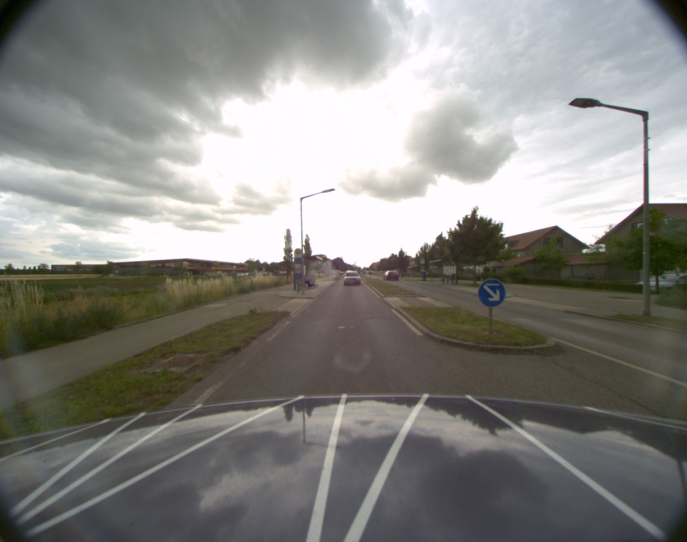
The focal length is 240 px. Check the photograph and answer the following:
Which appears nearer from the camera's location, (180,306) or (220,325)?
(220,325)

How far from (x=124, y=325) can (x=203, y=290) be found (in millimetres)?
4421

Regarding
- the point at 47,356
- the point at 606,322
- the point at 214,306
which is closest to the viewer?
the point at 47,356

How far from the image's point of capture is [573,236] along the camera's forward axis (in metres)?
45.9

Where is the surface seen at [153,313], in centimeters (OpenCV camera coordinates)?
(-731, 153, 924)

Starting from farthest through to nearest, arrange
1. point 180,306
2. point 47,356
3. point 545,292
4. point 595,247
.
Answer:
point 595,247, point 545,292, point 180,306, point 47,356

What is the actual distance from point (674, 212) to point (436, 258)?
27734mm

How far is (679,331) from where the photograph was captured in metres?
6.21

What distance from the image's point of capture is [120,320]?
277 inches

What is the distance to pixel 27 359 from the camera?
525 cm

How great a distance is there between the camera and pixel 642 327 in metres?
6.76

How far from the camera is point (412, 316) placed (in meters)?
8.04

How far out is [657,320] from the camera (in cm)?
763

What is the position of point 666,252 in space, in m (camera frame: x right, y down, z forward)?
(18.34, -1.23, 13.77)

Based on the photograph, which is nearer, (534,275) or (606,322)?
(606,322)

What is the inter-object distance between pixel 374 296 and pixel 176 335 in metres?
10.6

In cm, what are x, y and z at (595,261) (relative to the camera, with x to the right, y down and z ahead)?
(3175, -160, 3055)

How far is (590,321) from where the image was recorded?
26.1 ft

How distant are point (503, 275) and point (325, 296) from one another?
21.0 m

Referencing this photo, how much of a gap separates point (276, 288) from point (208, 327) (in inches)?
613

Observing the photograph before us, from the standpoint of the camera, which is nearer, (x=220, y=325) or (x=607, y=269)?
(x=220, y=325)

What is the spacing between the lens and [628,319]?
7892mm

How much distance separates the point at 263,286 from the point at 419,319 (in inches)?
625
